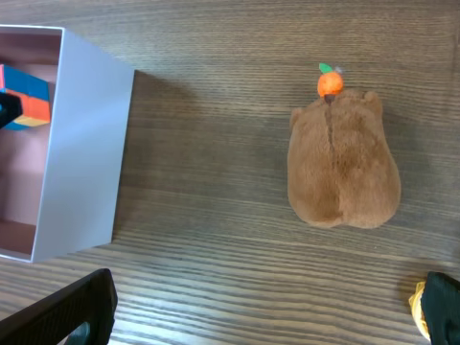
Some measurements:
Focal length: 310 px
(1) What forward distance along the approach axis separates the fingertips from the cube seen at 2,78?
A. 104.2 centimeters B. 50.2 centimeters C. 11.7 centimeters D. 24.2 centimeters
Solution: D
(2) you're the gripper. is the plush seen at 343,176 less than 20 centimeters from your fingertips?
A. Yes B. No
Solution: A
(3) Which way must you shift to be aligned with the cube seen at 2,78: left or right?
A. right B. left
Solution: B
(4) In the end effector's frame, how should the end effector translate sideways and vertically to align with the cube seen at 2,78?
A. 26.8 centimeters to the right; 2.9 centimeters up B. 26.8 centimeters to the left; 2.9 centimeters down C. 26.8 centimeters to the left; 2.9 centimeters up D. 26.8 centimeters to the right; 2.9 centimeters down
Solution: C
